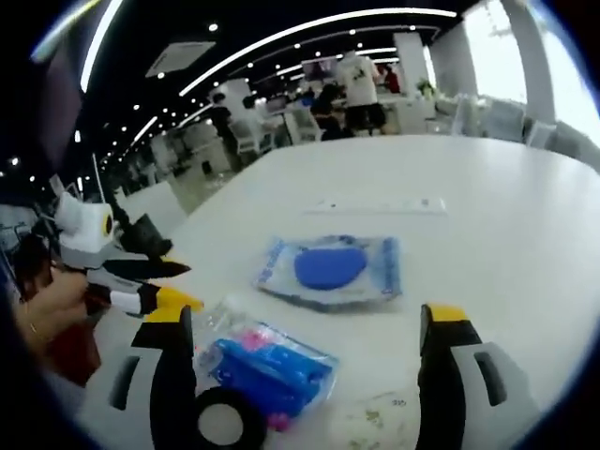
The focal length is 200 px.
> Range to the spot at pixel (471, 189)?
33.2 centimetres, roughly.
> Check if the spot at pixel (247, 380) is closer to camera than the spot at pixel (317, 307).
yes
> How far off is the spot at pixel (178, 303) from whoever took this picture?
Estimated at 15.1 centimetres.
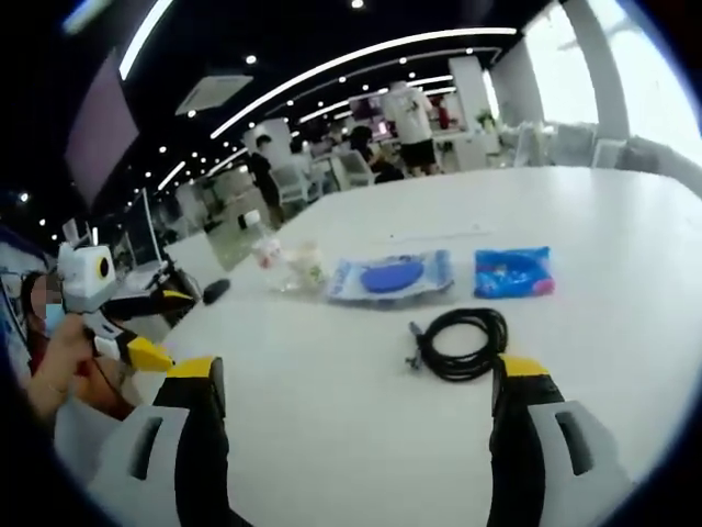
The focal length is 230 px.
> Range to the spot at pixel (234, 368)?
30.6 centimetres, roughly.
> Check if the spot at pixel (182, 354) is closer to camera than the spot at pixel (416, 347).
no
> How far off is the spot at pixel (463, 170) from whoever took this picture?
Estimated at 260.4 centimetres.
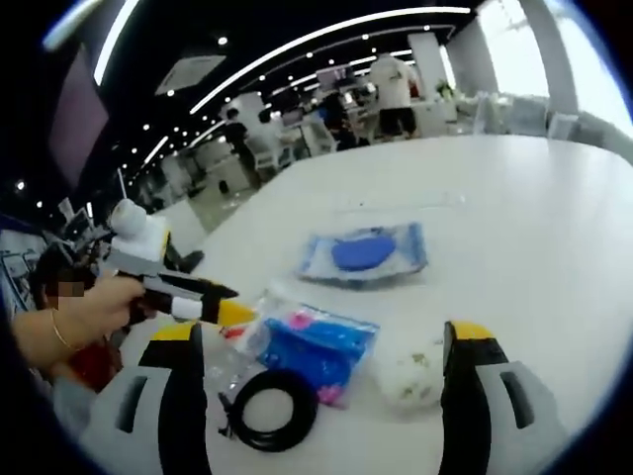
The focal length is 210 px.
> Range to the spot at pixel (205, 137)?
441.6 centimetres, roughly.
> Check if the spot at pixel (236, 177) is closer to camera than the spot at pixel (432, 157).
no
> How far off is the spot at pixel (235, 196) from whoever took this picture?
Estimated at 407.1 centimetres.
